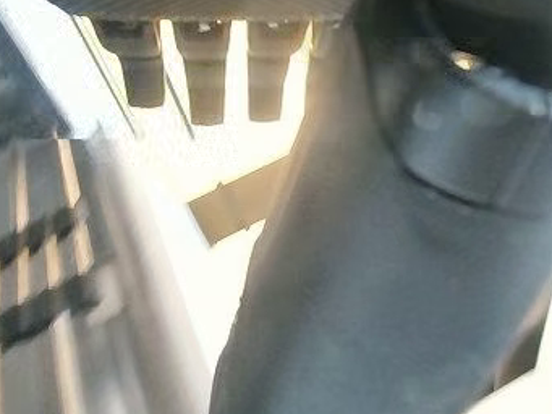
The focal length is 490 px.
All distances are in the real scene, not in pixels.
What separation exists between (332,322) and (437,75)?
3.2 centimetres

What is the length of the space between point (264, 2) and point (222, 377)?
0.191 ft

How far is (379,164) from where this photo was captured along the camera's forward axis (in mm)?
52

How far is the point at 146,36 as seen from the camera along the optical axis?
116 millimetres

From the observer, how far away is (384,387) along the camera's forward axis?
66 millimetres

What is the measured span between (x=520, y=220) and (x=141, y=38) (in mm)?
97

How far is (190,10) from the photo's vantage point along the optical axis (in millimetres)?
74

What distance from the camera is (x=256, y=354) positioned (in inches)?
2.81

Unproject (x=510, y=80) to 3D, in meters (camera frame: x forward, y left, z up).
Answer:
(0.046, -0.022, 0.012)

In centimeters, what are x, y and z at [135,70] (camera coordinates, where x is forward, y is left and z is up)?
(13.2, 3.9, 3.7)

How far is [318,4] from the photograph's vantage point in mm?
69

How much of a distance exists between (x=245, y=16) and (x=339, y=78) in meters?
0.03

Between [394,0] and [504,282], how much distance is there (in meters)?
0.03

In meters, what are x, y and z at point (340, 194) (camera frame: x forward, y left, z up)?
(0.055, -0.007, 0.001)

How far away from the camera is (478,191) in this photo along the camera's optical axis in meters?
0.05

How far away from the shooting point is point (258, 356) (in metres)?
0.07

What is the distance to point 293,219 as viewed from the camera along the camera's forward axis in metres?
0.06
